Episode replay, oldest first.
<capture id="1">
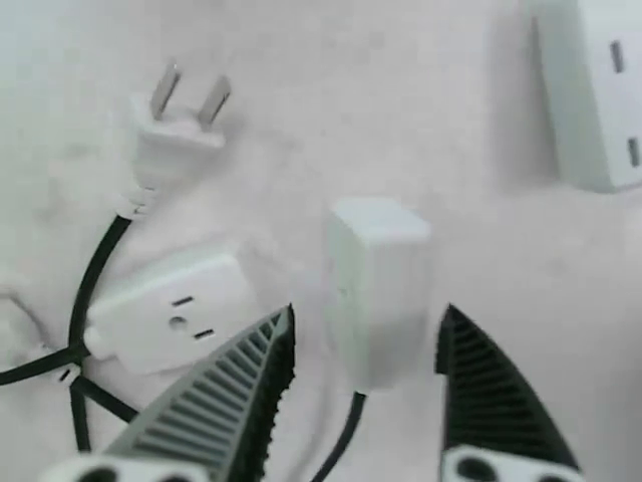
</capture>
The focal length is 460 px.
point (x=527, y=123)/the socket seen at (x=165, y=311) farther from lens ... the socket seen at (x=165, y=311)
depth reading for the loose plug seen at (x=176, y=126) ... 11.9 centimeters
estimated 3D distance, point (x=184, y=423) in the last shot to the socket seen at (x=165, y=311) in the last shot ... 5.7 centimeters
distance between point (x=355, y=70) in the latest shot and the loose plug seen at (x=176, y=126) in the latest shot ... 4.8 centimeters
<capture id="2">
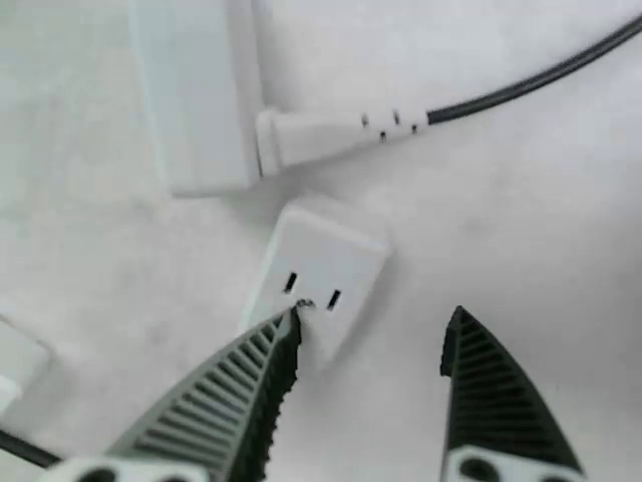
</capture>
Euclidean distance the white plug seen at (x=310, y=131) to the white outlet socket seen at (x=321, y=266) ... 3.8 centimeters
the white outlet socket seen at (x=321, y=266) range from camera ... 12.5 centimeters
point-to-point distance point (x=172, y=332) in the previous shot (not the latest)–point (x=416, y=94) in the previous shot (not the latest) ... 10.1 centimeters
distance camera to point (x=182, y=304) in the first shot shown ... 14.1 centimeters
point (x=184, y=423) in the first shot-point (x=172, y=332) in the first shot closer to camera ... point (x=184, y=423) in the first shot
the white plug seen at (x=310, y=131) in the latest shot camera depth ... 10.4 centimeters
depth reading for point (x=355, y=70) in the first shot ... 11.3 centimeters
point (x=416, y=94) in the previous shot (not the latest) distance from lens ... 11.5 centimeters
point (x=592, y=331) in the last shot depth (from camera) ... 13.7 centimeters
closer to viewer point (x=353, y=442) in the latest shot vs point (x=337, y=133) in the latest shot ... point (x=337, y=133) in the latest shot
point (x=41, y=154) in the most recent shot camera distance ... 11.0 centimeters
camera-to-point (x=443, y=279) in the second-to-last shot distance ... 13.8 centimeters
